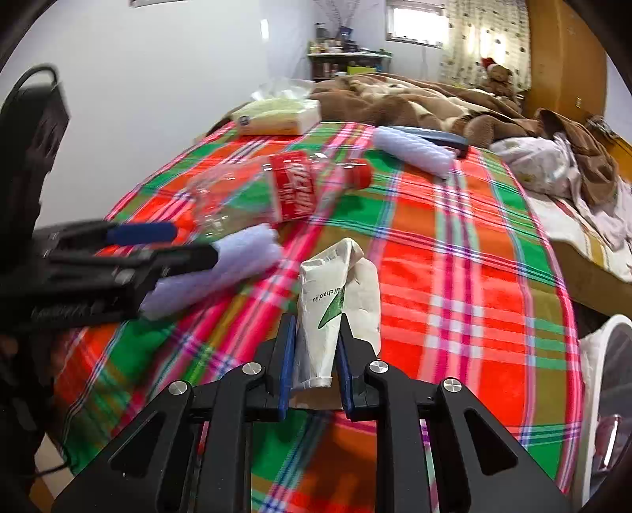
Estimate the distance that separates the spot at pixel (162, 281) and the spot at pixel (472, 350).
[a] 74.3 cm
[b] 38.5 cm
[c] 20.0 cm
Answer: [c] 20.0 cm
Can you tell how much farther the camera is from the spot at pixel (328, 153) than from the spot at pixel (162, 281)?
[a] 16.7 cm
[b] 35.7 cm
Answer: [a] 16.7 cm
So how far away from us is the spot at pixel (474, 170) in this picture?
[a] 100.7 cm
[b] 26.9 cm
[c] 52.1 cm
Answer: [b] 26.9 cm
Looking at this photo, what's the depth of the spot at pixel (140, 229)?
[a] 14.8 cm
[b] 27.3 cm
[c] 8.0 cm
Answer: [a] 14.8 cm
